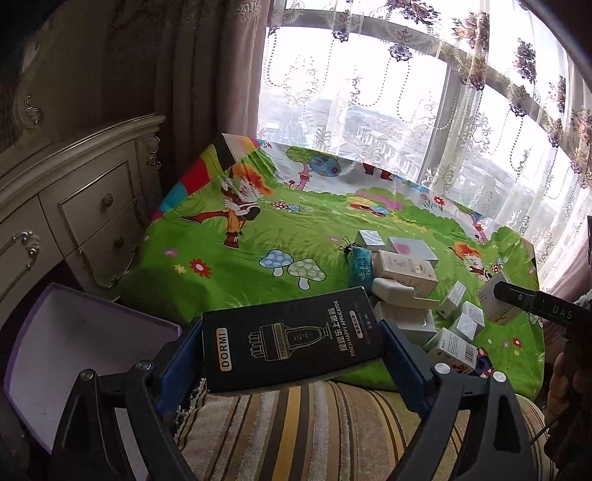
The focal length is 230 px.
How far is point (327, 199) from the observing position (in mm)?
562

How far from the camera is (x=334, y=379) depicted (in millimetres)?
223

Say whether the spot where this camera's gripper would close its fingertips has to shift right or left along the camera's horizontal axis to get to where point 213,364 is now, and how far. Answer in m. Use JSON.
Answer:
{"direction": "left", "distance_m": 0.033}

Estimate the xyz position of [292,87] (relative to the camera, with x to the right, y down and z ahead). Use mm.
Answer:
(4, -534, 581)

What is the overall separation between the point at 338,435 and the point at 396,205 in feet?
1.999

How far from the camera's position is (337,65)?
50.5 centimetres

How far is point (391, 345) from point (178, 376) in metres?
0.091

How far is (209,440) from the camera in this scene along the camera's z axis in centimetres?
12.0

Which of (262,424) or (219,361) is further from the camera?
(262,424)

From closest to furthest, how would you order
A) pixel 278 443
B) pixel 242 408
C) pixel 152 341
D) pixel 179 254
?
pixel 278 443 → pixel 242 408 → pixel 152 341 → pixel 179 254

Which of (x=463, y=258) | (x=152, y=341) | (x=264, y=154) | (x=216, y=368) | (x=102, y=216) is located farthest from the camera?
(x=264, y=154)

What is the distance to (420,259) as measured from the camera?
1.070 ft

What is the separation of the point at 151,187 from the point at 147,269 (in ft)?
1.198

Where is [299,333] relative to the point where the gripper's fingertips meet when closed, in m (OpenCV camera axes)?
(0.004, -0.001, -0.035)

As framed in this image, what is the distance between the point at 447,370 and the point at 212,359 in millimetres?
95

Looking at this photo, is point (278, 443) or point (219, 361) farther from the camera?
point (278, 443)

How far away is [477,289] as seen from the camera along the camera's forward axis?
366 millimetres

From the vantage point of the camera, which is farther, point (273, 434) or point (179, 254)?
point (179, 254)

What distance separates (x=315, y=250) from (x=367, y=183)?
39.3cm

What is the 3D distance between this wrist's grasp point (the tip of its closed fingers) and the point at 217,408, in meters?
0.112

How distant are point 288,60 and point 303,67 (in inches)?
2.23

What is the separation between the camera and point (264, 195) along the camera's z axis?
1.747 feet

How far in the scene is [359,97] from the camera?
1.829ft

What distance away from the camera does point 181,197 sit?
0.373 meters

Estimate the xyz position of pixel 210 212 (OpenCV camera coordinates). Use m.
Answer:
(-0.152, -0.080, 0.403)

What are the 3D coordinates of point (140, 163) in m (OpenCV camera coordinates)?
(-0.382, -0.233, 0.450)

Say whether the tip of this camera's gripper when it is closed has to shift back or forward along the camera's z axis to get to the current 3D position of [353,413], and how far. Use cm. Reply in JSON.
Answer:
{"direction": "forward", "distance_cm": 2.7}
